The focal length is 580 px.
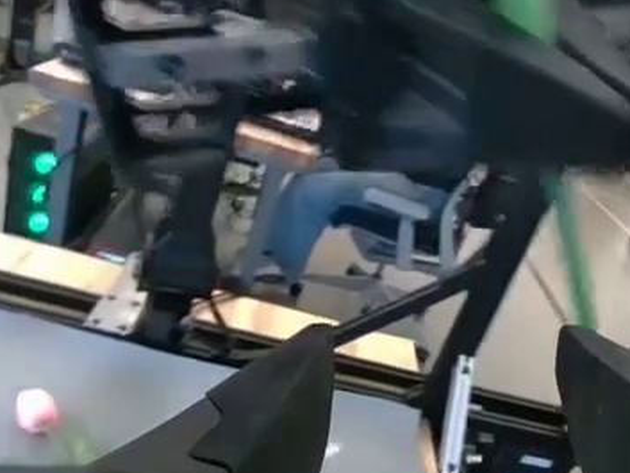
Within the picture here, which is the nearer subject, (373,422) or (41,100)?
(373,422)

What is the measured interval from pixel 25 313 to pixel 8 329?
0.108 ft

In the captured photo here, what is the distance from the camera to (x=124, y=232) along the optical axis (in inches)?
85.41

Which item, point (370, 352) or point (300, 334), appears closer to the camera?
point (300, 334)

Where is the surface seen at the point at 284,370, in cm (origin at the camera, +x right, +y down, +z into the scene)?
(-0.4, 1.9, 8.3)

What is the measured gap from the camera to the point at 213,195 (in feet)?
2.094

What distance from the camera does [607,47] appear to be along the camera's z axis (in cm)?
10.1

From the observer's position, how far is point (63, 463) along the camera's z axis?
0.557 metres

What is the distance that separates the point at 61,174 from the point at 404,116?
1.861 m

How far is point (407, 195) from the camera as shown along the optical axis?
2110 millimetres

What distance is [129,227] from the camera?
7.269ft

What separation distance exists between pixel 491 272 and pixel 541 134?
58.4cm

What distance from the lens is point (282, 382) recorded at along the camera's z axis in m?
0.079

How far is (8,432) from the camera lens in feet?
1.882

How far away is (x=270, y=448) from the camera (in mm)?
67

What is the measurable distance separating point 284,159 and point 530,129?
1.633 meters

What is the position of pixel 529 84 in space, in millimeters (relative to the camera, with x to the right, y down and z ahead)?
(40, -28, 104)

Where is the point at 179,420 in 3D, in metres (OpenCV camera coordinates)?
(-0.016, 0.022, 0.070)

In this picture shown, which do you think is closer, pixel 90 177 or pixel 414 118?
pixel 414 118

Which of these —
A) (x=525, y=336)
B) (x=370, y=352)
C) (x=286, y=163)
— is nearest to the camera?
(x=370, y=352)

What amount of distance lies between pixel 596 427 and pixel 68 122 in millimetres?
1863

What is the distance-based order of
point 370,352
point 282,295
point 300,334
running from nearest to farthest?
point 300,334 < point 370,352 < point 282,295

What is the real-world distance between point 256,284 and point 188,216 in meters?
1.736
